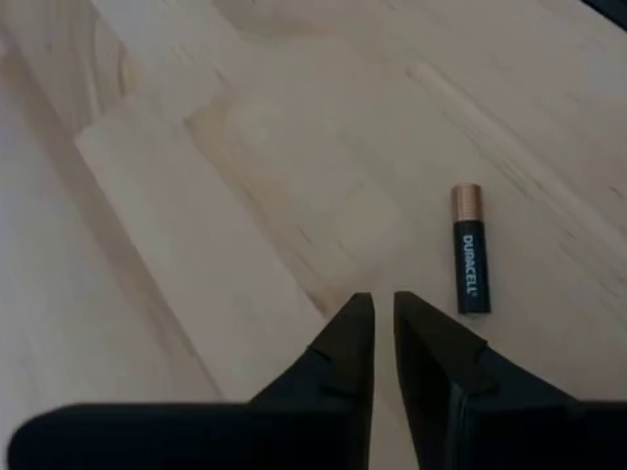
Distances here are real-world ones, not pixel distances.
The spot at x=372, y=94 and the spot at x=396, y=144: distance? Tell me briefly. Straight line: 24 mm.
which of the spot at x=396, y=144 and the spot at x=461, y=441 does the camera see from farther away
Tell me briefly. The spot at x=396, y=144 sits farther back.
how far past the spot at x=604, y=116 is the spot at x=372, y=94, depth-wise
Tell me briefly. 28 mm, approximately.
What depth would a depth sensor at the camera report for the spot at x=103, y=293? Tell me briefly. Maybe 178 mm.
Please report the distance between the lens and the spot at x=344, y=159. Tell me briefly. Depth: 163 mm.
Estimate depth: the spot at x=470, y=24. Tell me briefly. 164 mm, roughly.
